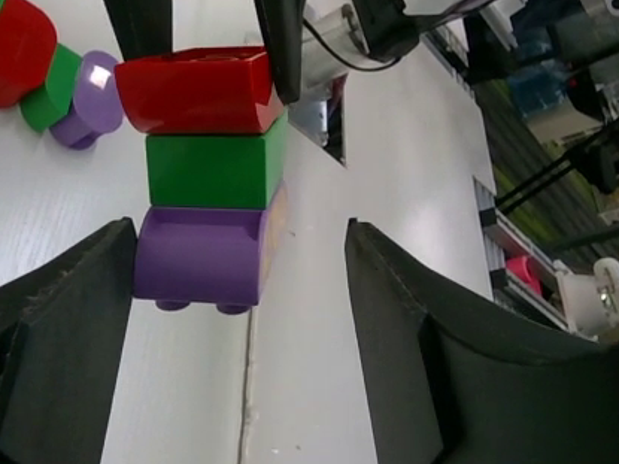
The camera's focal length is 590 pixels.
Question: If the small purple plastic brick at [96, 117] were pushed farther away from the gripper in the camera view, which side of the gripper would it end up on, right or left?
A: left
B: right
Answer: A

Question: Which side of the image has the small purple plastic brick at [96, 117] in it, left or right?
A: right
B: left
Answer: B

